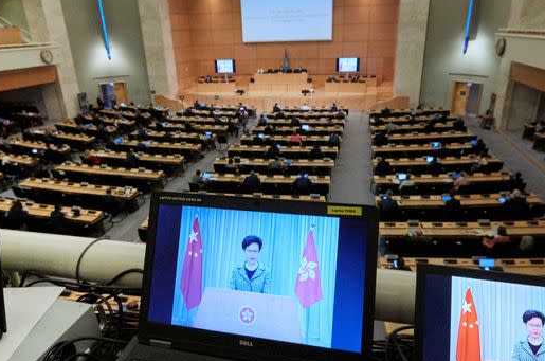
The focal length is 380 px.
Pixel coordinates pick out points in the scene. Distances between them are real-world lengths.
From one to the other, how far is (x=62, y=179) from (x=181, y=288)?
10.1 meters

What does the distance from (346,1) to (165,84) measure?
10.6 m

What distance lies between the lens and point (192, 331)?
113 centimetres

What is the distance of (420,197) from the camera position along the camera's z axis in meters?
8.15

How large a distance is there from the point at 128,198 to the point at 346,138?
8.28 metres

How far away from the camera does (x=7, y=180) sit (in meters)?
10.4

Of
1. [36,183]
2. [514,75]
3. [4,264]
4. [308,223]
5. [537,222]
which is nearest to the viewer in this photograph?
[308,223]

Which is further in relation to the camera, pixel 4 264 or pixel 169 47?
pixel 169 47

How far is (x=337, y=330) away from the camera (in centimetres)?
107

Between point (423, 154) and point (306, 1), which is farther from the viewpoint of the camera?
point (306, 1)

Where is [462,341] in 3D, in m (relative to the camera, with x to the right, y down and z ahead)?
(0.49, 0.42, 1.02)

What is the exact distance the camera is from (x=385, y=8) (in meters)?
19.9

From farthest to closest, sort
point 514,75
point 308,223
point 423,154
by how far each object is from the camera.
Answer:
1. point 514,75
2. point 423,154
3. point 308,223

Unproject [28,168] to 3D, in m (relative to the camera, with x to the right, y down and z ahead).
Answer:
(-7.04, -0.35, 10.60)

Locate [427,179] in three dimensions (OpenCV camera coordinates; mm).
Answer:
(3557, -41, 8944)

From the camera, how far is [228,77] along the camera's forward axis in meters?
21.8

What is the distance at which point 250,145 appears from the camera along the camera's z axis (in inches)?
467

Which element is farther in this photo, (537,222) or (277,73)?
(277,73)

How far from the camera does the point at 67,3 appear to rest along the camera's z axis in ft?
57.4

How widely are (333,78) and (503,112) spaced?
794cm

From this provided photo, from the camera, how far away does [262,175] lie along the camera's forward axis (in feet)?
31.5

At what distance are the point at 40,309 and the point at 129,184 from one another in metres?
8.88

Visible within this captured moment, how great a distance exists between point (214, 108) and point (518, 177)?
38.4 feet
